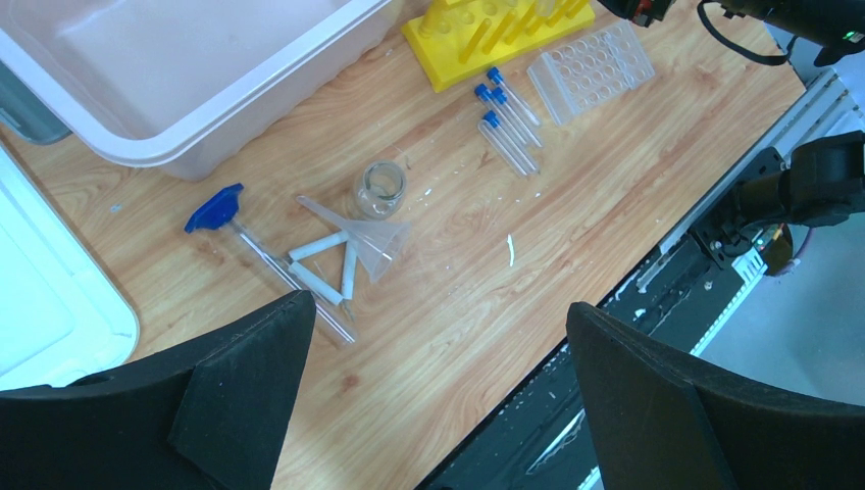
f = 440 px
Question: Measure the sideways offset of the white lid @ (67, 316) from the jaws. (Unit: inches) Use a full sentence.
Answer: The side offset from the fingertips to the white lid @ (67, 316) works out to 11 in left.

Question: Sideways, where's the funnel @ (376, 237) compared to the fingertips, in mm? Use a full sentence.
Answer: The side-to-side move that centers the gripper on the funnel @ (376, 237) is 61 mm left.

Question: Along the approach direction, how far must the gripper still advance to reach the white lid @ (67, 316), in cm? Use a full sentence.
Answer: The fingertips would come level with the white lid @ (67, 316) after a forward move of 9 cm.

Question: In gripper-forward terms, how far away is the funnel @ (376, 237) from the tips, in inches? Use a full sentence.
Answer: The fingertips would come level with the funnel @ (376, 237) after a forward move of 7 in.

